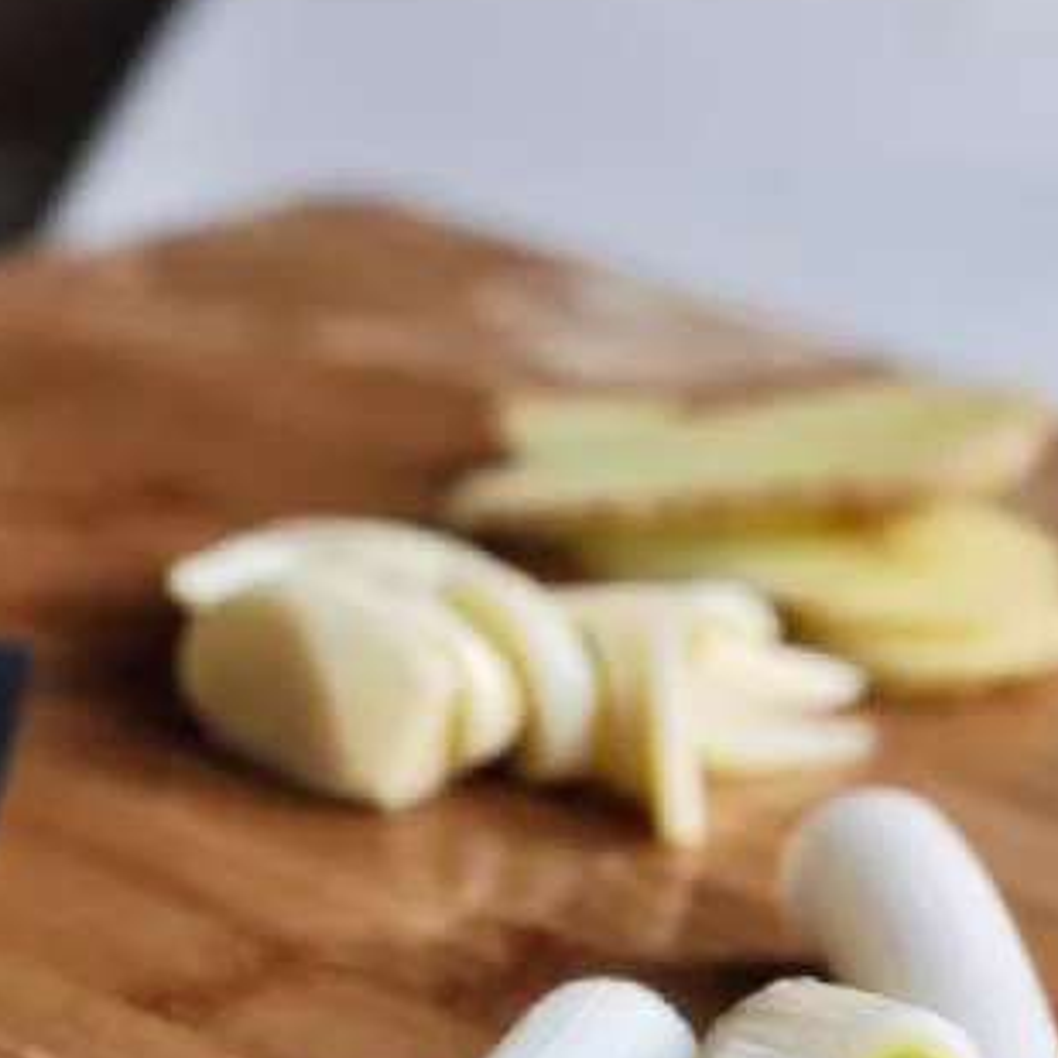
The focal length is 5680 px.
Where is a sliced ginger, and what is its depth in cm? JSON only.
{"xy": [758, 463], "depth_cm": 50.8}
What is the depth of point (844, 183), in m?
0.630
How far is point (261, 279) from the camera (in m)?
0.565
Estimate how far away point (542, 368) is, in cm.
55.5
